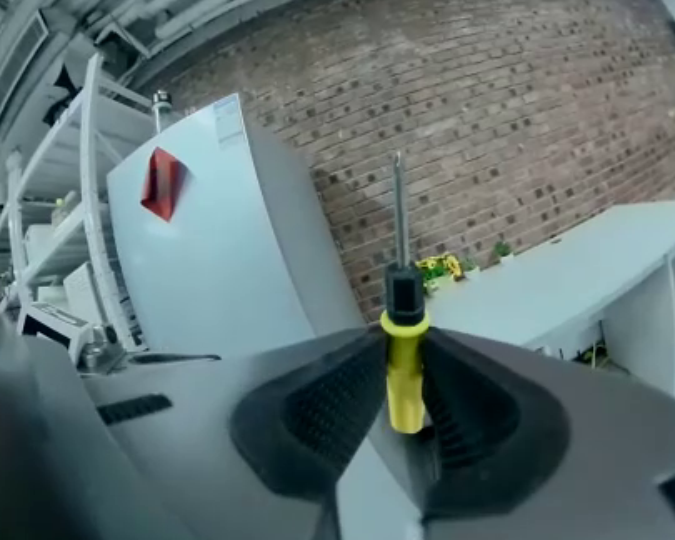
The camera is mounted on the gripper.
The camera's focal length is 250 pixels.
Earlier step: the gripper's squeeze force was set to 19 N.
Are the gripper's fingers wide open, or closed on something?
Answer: Closed on something
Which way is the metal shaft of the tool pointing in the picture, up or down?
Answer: The metal shaft is pointing up in the picture.
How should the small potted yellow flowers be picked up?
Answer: Gently, by the pot
Please report the distance between the lens and the point at (x=420, y=254).
Answer: About 1053 mm
Estimate how far from the lens the point at (x=604, y=119) is.
Answer: About 684 mm
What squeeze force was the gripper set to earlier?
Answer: 19 N
Quick one: depth of the screwdriver at (x=402, y=372)?
Answer: About 118 mm
Which of the two, the point at (x=587, y=145) or the point at (x=314, y=34), is further from the camera?
Answer: The point at (x=314, y=34)
